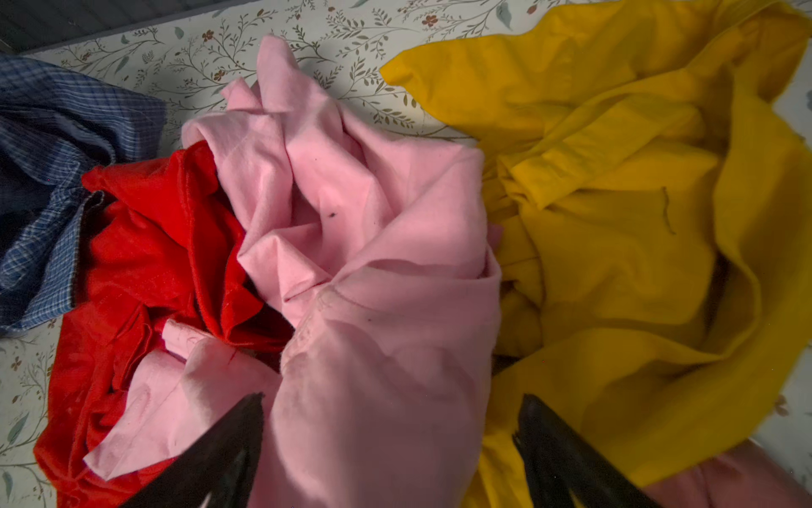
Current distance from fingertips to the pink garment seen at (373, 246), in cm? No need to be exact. About 7 cm
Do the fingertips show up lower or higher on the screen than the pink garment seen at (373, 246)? Lower
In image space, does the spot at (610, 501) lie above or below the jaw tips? Below
